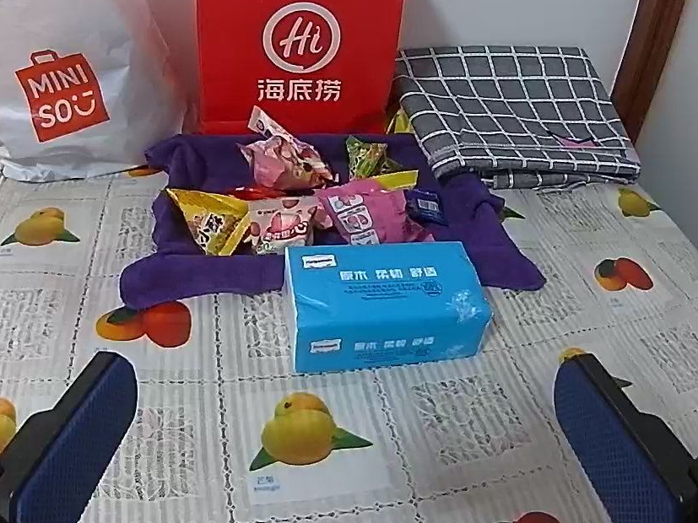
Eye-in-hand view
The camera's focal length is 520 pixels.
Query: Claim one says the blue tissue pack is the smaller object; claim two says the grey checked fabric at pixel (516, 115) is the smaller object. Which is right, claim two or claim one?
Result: claim one
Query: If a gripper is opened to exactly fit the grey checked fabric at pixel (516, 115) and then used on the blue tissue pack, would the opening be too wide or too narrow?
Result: too wide
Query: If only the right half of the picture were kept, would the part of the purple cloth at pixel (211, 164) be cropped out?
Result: yes
